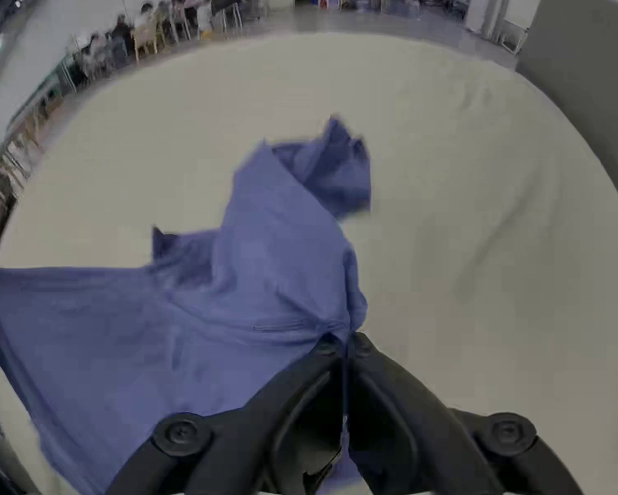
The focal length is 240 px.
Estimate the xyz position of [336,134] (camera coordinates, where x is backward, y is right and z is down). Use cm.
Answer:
(-27.1, 3.2, -14.2)

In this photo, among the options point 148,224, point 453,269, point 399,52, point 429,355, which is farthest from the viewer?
point 399,52

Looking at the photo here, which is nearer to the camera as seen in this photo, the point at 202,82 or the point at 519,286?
the point at 519,286

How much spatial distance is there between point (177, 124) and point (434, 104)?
1.464ft

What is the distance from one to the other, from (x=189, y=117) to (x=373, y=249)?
0.384 m

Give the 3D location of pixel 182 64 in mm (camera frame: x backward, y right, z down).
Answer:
(-548, -440, -579)

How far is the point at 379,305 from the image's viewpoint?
0.184m

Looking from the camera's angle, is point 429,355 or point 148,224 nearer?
point 429,355

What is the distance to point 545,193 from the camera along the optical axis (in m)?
0.213

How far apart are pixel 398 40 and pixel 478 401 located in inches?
34.84

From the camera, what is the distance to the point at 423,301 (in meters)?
0.180

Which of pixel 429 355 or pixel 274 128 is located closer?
pixel 429 355

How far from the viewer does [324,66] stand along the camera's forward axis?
39.8 cm

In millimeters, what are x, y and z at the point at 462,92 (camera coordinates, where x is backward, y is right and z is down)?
(-337, 300, -316)

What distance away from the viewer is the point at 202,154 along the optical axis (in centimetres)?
29.0

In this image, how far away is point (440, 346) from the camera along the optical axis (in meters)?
0.161

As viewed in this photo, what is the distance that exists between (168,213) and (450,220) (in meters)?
0.317

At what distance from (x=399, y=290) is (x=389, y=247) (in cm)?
4.1

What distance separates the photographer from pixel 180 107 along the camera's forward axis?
1.226ft

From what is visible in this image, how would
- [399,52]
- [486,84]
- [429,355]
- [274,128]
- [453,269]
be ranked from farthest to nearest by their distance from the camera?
[399,52]
[486,84]
[274,128]
[453,269]
[429,355]

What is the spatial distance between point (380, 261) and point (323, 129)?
7.56 inches

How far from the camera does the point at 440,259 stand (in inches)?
7.65

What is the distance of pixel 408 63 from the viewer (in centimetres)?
40.4
